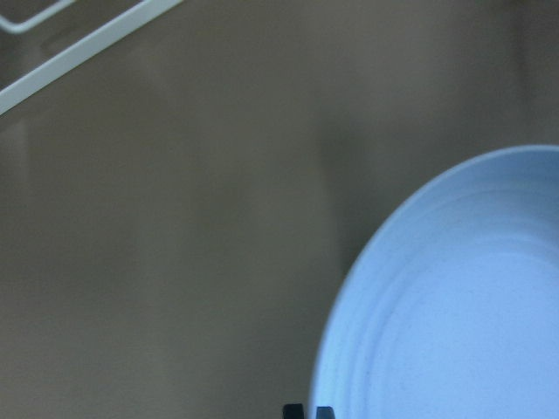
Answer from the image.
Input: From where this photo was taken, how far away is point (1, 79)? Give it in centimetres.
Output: 21.6 cm
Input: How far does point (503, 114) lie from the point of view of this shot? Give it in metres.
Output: 0.221 m
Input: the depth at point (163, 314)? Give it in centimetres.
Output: 21.3 cm
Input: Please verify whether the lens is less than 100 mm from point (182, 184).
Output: no
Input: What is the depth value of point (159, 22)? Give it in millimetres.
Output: 220 mm
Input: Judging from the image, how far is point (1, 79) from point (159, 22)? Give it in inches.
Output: 3.5 in
